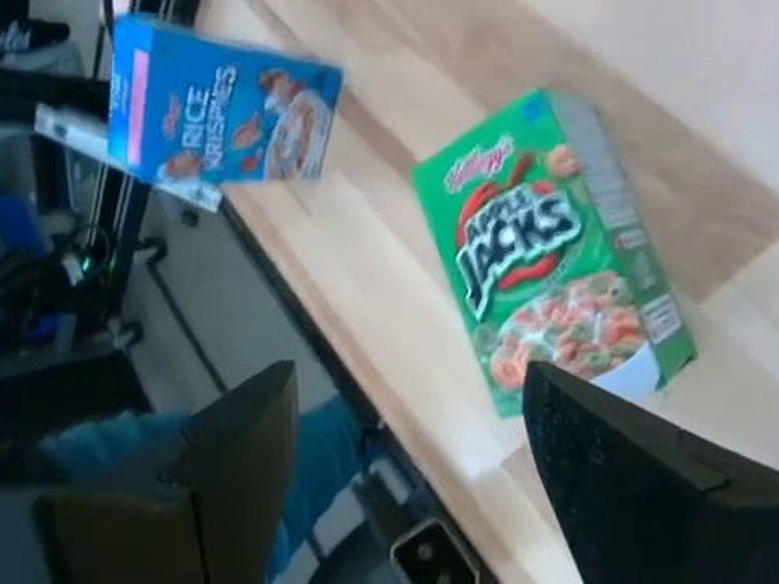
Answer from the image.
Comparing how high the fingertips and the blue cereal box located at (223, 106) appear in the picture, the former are lower.
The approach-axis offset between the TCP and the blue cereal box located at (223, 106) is 7.8 in.
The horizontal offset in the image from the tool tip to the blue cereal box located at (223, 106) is 3.4 in to the left.
